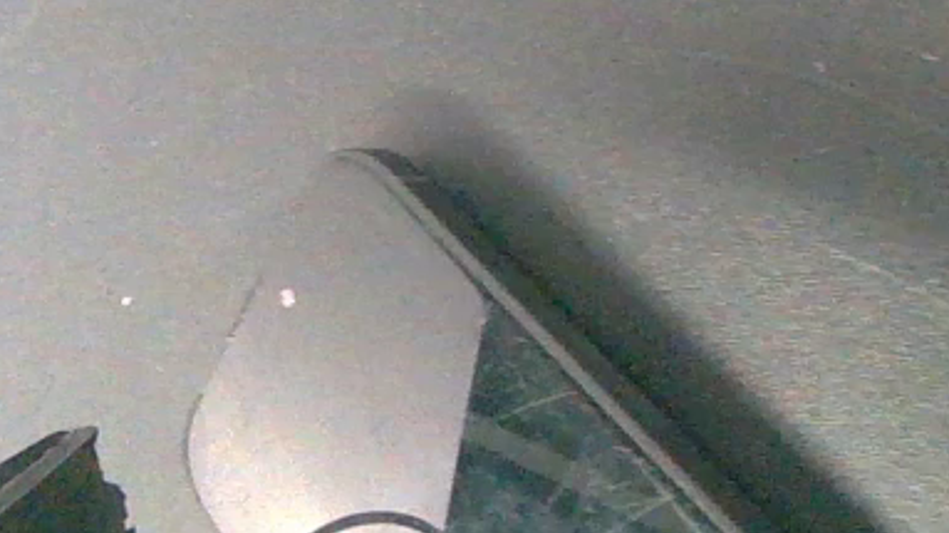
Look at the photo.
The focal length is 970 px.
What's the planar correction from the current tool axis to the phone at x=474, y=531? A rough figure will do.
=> 1 centimeter left, 3 centimeters down.
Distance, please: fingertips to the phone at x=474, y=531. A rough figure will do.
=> 4 centimeters.
